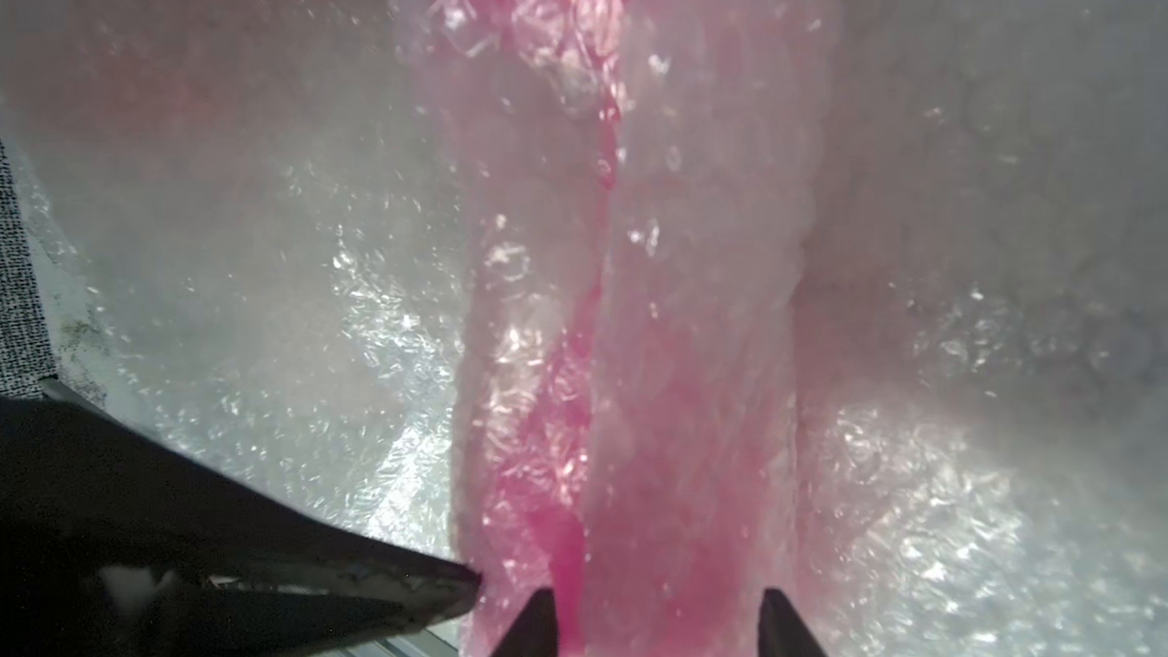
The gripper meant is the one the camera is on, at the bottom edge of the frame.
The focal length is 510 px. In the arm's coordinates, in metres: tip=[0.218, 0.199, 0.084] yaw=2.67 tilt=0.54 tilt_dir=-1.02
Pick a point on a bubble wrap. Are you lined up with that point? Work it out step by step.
Bubble wrap: at (1058, 482)
Where the gripper would land: (772, 461)
Offset right in the image ~ 0.070 m
Offset up in the image ~ 0.010 m (measured in the arm's xy plane; from this camera angle, the point appears below the landing spot)
Image right, in the arm's axes = (cos(yaw), sin(yaw)) = (cos(2.67), sin(2.67)) = (-0.891, 0.454)
Image up, in the arm's axes = (-sin(yaw), cos(yaw)) = (-0.454, -0.891)
Move = offset right * image right + offset up * image up = 0.070 * (-0.891, 0.454) + 0.010 * (-0.454, -0.891) = (-0.067, 0.023) m
Goal = tip + move = (0.218, 0.199) + (-0.067, 0.023) = (0.151, 0.222) m
Distance to move = sqrt((-0.067)**2 + 0.023**2) = 0.071 m
Lined up (within 0.02 m)? 0.071 >= 0.02, so no
